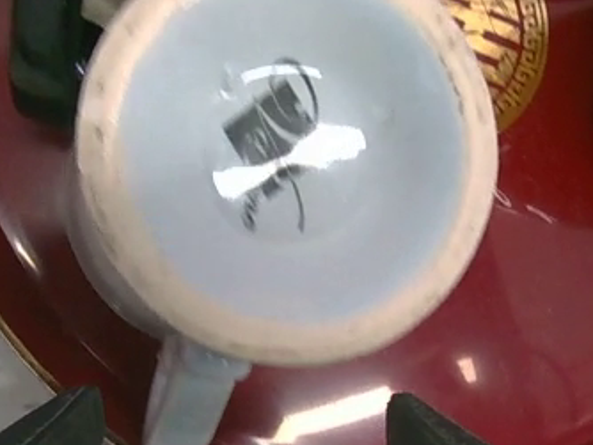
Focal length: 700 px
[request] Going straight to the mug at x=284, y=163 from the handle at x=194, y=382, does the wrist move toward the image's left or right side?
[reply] right
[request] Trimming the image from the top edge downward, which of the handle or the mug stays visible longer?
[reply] the handle
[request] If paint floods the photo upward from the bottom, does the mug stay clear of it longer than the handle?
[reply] yes
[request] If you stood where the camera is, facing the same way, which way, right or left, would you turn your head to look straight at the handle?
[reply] left
